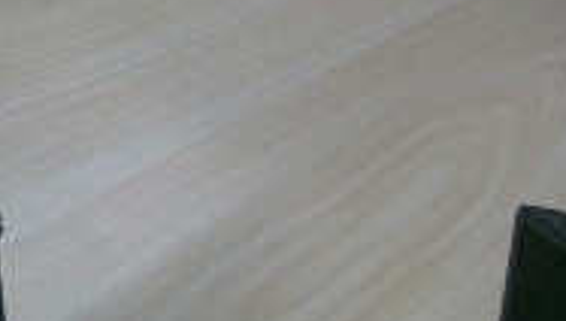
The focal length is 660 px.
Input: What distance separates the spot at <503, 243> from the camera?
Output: 20.7 cm
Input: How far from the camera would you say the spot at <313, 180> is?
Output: 18.5 cm
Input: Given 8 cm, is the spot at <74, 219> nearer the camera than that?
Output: nope
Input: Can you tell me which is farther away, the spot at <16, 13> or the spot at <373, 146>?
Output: the spot at <373, 146>
